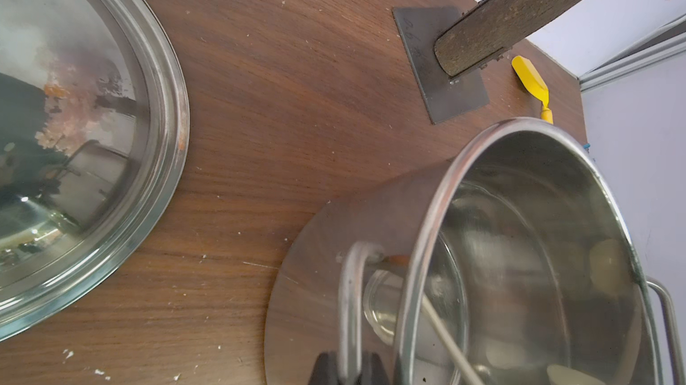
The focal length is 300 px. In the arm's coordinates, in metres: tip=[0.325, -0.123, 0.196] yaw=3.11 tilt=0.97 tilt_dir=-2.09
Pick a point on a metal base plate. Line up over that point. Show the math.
Metal base plate: at (452, 96)
Going straight down, the gripper lands at: (346, 350)
Offset right in the image ≈ 0.267 m
Offset up in the image ≈ 0.263 m
Image right, in the arm's axes = (cos(yaw), sin(yaw)) = (cos(3.11), sin(3.11)) = (-1.000, 0.032)
Image up, in the arm's axes = (-sin(yaw), cos(yaw)) = (-0.032, -1.000)
Move = offset right × image right + offset up × image up = 0.267 × (-1.000, 0.032) + 0.263 × (-0.032, -1.000) = (-0.275, -0.254) m
Goal = tip + move = (0.325, -0.123) + (-0.275, -0.254) = (0.050, -0.377) m
Distance to move = √((-0.275)² + (-0.254)²) = 0.374 m
Already lined up (within 0.02 m)? 0.374 ≥ 0.02, so no
